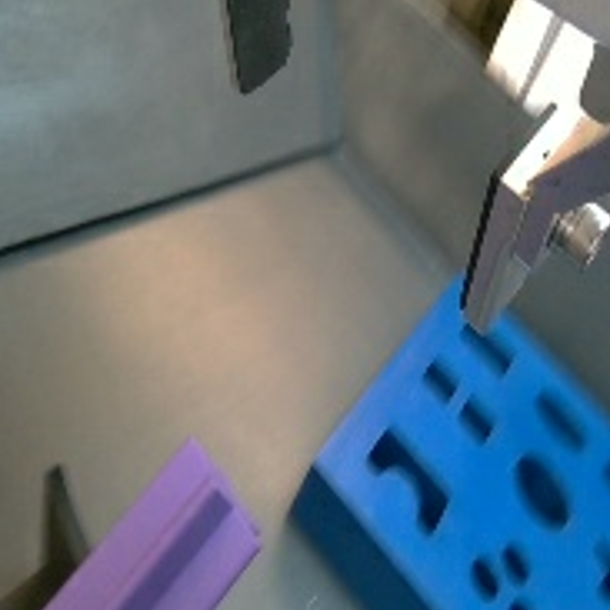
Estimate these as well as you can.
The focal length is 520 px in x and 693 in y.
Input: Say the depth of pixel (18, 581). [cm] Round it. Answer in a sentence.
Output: The image puts pixel (18, 581) at a depth of 27 centimeters.
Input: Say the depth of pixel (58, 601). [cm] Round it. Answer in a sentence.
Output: The image puts pixel (58, 601) at a depth of 20 centimeters.
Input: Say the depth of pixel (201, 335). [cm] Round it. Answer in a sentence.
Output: The image puts pixel (201, 335) at a depth of 39 centimeters.
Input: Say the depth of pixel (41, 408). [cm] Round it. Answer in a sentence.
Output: The image puts pixel (41, 408) at a depth of 32 centimeters.
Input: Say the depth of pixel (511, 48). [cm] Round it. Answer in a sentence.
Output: The image puts pixel (511, 48) at a depth of 53 centimeters.
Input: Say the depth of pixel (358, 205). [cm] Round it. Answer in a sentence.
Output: The image puts pixel (358, 205) at a depth of 55 centimeters.
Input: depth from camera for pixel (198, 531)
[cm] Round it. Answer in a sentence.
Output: The estimated depth of pixel (198, 531) from the camera is 19 centimeters.
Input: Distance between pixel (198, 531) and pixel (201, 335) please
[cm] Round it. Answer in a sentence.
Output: Pixel (201, 335) lies at a distance from pixel (198, 531) of about 21 centimeters.
